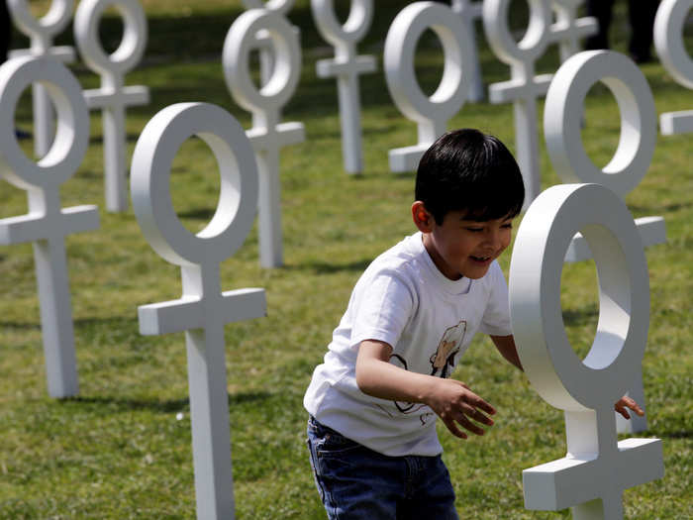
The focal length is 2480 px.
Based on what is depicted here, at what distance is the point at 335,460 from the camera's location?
6.26 metres

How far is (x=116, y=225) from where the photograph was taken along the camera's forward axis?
20.3m

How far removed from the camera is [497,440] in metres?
10.1

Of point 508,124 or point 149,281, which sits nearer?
point 149,281

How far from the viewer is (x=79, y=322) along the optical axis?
14.9 meters

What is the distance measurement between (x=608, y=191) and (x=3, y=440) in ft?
20.7

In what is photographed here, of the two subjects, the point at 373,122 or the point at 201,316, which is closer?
the point at 201,316

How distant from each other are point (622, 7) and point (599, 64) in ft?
113

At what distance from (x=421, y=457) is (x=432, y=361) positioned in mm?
336

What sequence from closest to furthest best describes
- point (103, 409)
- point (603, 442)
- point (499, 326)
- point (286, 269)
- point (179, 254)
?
point (603, 442), point (499, 326), point (179, 254), point (103, 409), point (286, 269)

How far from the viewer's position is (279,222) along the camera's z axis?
16609 mm

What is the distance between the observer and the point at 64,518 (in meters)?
9.16

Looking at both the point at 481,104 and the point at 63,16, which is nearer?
the point at 63,16

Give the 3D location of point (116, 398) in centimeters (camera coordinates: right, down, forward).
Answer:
(-111, 67, 1199)

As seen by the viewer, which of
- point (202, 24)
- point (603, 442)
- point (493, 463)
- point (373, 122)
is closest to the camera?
point (603, 442)

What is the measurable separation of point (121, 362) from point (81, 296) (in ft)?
9.97

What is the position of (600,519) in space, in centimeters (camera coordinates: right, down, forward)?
(56, 57, 546)

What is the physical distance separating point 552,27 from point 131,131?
8.87 m

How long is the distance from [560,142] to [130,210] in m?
12.6

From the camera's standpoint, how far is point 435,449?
6.37m

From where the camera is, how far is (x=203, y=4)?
52.5 metres

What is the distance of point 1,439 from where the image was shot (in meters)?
11.1

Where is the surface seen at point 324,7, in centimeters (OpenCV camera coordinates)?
(-19, -217, 2139)
